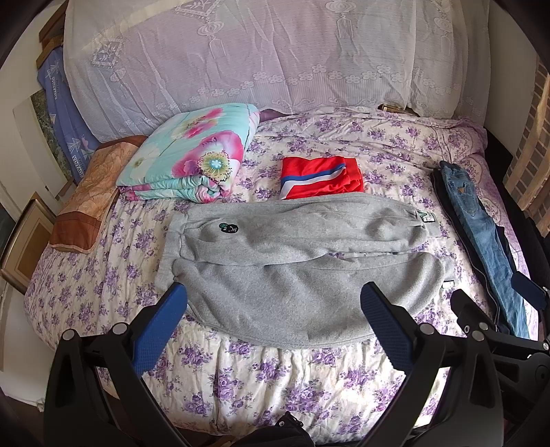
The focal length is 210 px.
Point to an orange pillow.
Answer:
(89, 196)

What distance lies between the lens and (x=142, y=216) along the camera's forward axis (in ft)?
1.85

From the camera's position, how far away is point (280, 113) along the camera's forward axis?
2.521 feet

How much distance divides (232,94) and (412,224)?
2.500ft

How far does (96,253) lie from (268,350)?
583 mm

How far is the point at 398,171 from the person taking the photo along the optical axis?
22.87 inches

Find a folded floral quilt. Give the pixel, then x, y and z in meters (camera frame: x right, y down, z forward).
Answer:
(193, 158), at (-0.219, -0.184, 0.530)

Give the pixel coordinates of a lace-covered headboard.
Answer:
[258,55]

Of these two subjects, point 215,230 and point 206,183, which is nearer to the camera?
point 215,230

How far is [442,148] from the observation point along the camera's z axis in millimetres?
555

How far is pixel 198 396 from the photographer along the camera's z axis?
0.896 ft

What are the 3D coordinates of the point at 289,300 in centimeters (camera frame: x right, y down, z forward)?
(3.1, 14.0, 38.2)

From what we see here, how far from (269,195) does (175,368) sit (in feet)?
1.57

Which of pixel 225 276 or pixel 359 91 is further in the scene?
pixel 359 91

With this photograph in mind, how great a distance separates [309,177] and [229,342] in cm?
44.9

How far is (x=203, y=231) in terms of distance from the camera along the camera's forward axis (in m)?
0.47

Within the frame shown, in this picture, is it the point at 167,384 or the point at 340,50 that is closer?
the point at 167,384

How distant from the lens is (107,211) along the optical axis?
0.58 meters

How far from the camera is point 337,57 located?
1.702 feet

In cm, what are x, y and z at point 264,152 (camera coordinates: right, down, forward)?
(-3.1, -25.5, 70.1)
